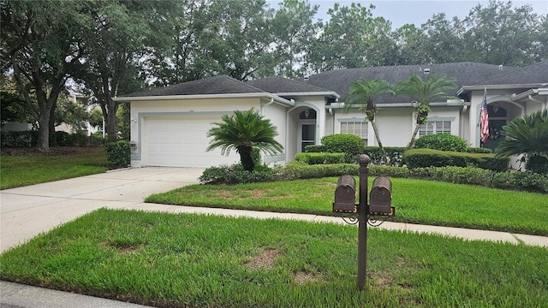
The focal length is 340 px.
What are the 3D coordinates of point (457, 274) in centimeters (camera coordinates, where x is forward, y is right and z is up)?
(326, 178, -116)

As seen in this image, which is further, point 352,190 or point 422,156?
point 422,156

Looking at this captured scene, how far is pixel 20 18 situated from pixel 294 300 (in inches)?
599

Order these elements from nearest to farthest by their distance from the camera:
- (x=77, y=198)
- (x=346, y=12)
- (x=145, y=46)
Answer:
(x=77, y=198), (x=145, y=46), (x=346, y=12)

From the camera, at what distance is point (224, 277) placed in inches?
128

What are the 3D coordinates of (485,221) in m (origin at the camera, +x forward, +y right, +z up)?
(5.21, 3.28, -1.04)

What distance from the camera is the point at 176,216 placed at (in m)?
5.60

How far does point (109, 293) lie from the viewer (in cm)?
306

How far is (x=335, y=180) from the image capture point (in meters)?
9.32

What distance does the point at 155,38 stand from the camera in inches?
625

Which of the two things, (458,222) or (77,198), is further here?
(77,198)

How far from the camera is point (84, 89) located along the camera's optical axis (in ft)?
84.8

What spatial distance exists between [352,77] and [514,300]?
1712 centimetres

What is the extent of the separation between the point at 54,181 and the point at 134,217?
5953 millimetres

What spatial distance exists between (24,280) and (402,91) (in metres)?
13.1

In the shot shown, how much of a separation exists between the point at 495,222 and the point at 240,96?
9302mm

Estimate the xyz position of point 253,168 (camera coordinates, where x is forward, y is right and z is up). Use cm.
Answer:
(968, -58, -41)

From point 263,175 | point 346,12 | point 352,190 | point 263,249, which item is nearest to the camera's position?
point 352,190

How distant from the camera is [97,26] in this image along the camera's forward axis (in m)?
14.0

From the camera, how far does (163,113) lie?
45.3 feet

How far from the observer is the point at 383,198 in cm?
277

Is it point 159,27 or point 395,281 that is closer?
point 395,281

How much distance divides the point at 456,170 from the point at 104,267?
9039 millimetres
